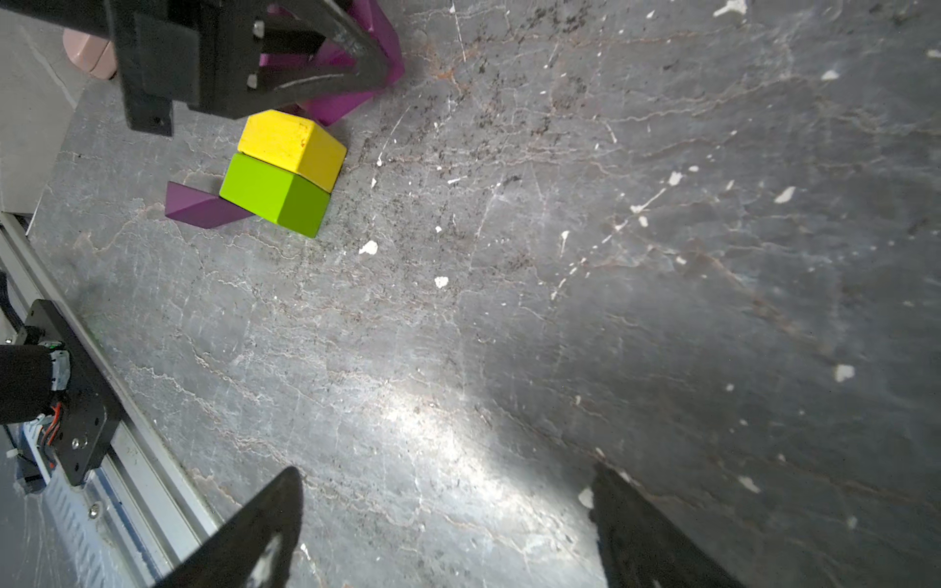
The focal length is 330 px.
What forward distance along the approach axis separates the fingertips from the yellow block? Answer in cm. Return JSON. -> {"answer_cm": 14.8}
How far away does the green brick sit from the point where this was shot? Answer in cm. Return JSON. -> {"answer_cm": 19.3}
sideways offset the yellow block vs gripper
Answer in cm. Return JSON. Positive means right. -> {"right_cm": -10.2}
